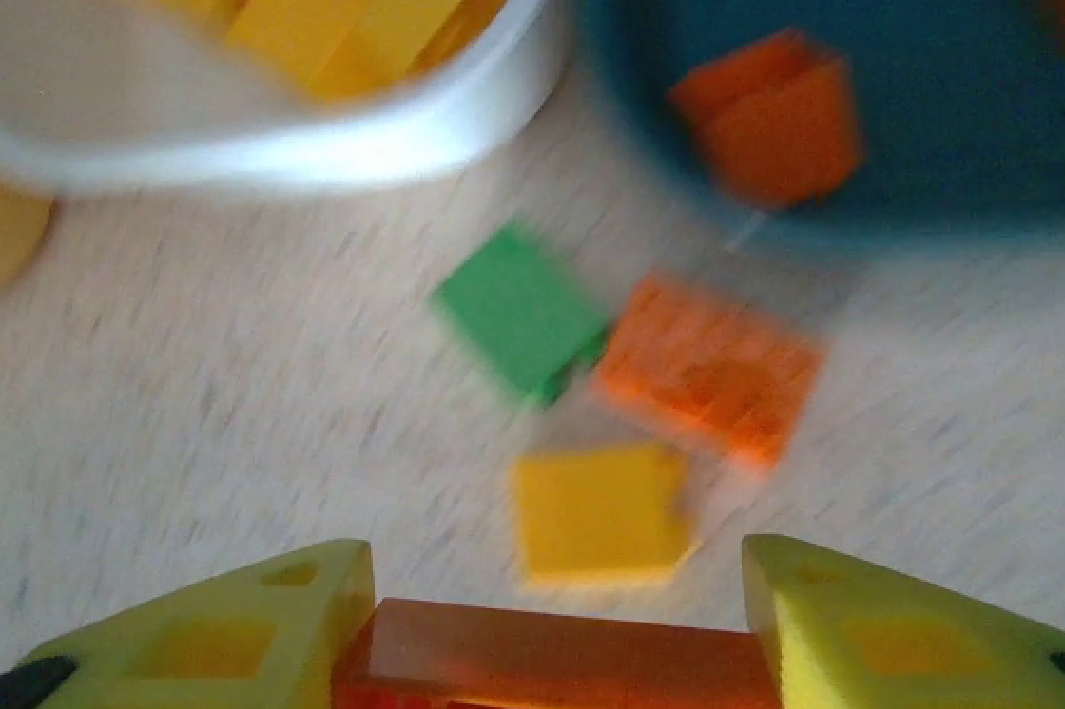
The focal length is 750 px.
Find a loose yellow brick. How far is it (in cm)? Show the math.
Pixel: (601, 512)
Edge pixels: (513, 523), (688, 509)
Apparent size = √((688 − 513)² + (523 − 509)²) = 176 px
Physical size ≈ 4.4 cm
Distance from the camera = focal length × physical size / apparent size = 750 × 4.4 / 176 = 18.8 cm
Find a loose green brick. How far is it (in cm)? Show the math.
Pixel: (520, 312)
Edge pixels: (468, 256), (571, 368)
Apparent size = √((571 − 468)² + (368 − 256)²) = 152 px
Physical size ≈ 4.0 cm
Distance from the camera = focal length × physical size / apparent size = 750 × 4.0 / 152 = 19.7 cm
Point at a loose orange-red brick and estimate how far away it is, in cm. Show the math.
Pixel: (710, 369)
Edge pixels: (616, 325), (800, 412)
Apparent size = √((800 − 616)² + (412 − 325)²) = 204 px
Physical size ≈ 4.7 cm
Distance from the camera = focal length × physical size / apparent size = 750 × 4.7 / 204 = 17.3 cm
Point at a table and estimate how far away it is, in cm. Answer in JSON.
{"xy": [181, 388], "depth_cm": 22.7}
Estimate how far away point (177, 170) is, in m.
0.163
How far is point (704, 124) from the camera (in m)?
0.175
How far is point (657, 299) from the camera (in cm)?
18.1
